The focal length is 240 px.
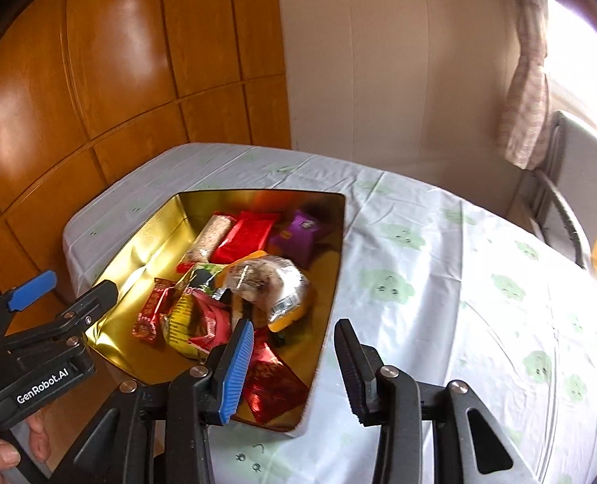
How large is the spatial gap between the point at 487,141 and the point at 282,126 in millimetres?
1160

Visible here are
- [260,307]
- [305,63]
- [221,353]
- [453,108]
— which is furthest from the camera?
[305,63]

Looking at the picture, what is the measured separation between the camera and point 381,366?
0.257ft

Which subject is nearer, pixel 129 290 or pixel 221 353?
pixel 221 353

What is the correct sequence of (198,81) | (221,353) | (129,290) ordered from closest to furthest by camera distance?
(221,353) → (129,290) → (198,81)

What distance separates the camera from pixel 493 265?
264 millimetres

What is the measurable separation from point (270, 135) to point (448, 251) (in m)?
1.248

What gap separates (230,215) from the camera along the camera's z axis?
0.343 meters

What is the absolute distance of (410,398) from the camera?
59mm

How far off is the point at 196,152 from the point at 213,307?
1.934 feet

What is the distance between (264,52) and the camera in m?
0.986

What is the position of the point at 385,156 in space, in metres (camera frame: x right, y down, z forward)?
(0.489, -0.486, 1.258)

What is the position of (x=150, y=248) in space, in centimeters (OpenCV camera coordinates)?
(-21.7, 0.6, 31.2)

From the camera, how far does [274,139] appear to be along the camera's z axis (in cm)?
135.6

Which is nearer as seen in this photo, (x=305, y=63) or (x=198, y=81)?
(x=198, y=81)

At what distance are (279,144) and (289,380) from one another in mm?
1435

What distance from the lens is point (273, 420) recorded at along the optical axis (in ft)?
0.512

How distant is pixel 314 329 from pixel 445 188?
4.201 feet

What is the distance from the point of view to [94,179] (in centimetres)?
56.3

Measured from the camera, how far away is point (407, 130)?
3.581ft

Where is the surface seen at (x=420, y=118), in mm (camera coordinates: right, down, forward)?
(614, -636, 1004)

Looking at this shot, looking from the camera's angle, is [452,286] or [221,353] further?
[452,286]

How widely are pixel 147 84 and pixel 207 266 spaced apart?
2.640 ft
